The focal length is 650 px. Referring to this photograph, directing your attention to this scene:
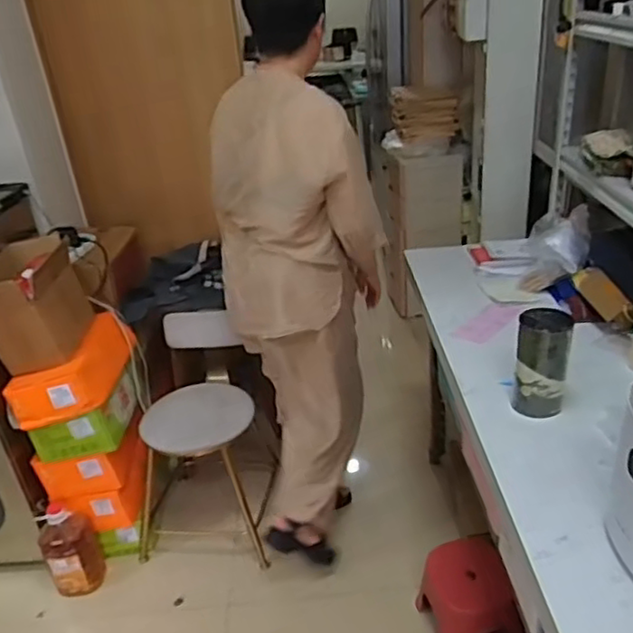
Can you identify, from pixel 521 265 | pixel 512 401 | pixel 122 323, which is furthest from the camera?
pixel 122 323

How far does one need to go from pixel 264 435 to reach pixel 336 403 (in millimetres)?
560

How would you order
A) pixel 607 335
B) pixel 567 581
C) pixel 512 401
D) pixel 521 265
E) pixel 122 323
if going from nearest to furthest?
pixel 567 581 < pixel 512 401 < pixel 607 335 < pixel 521 265 < pixel 122 323

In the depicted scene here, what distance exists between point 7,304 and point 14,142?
0.710m

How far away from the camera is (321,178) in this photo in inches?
65.23

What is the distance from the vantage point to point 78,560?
200.4 centimetres

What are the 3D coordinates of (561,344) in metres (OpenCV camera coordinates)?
(0.466, 0.056, 1.211)

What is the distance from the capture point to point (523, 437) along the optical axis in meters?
1.222

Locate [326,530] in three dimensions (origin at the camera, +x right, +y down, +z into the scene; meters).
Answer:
(0.034, 0.688, 2.018)

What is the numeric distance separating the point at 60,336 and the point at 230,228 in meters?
0.581

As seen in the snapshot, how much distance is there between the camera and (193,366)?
91.91 inches

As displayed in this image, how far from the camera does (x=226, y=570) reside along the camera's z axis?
7.155ft

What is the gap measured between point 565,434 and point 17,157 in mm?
1932

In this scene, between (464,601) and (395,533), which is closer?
(464,601)

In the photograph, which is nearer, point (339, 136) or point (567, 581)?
point (567, 581)

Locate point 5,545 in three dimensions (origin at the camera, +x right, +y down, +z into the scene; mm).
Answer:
(-1071, 799, 2235)

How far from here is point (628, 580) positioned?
33.93 inches

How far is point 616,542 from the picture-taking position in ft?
3.016

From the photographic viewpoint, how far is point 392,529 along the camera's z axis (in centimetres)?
197.6

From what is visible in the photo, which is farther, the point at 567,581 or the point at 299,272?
the point at 299,272

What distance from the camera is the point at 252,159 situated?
5.604 feet

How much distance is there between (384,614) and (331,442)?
0.543 meters

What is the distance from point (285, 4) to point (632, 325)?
1.138 meters
